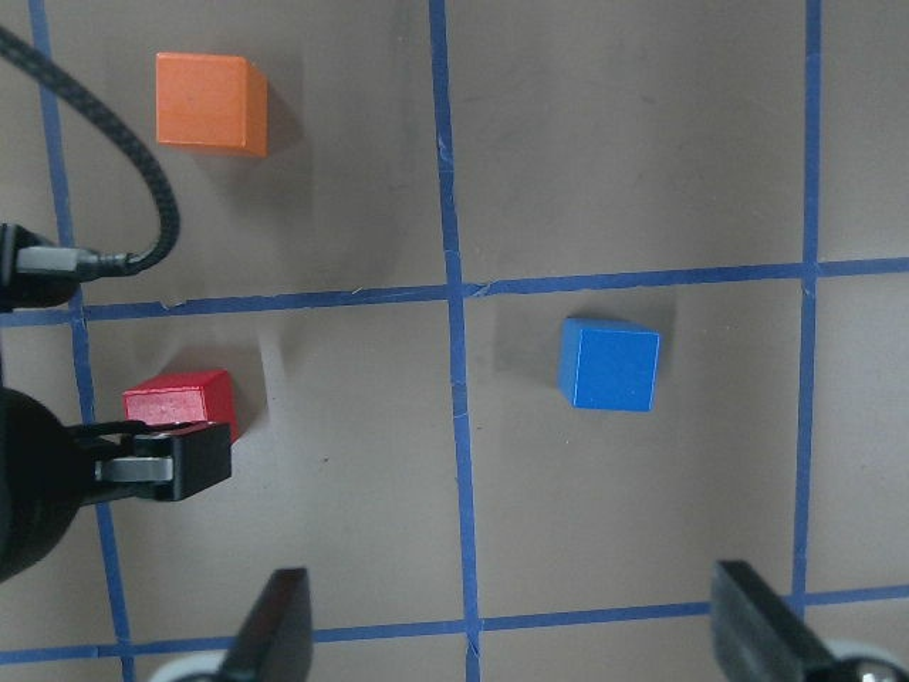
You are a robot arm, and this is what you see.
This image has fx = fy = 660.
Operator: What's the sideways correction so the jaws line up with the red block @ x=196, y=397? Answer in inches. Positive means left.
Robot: 6.5
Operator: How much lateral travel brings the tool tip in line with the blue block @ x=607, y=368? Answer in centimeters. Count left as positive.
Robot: -7.6
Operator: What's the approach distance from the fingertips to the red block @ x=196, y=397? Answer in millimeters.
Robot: 227
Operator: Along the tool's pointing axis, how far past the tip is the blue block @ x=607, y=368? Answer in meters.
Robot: 0.233
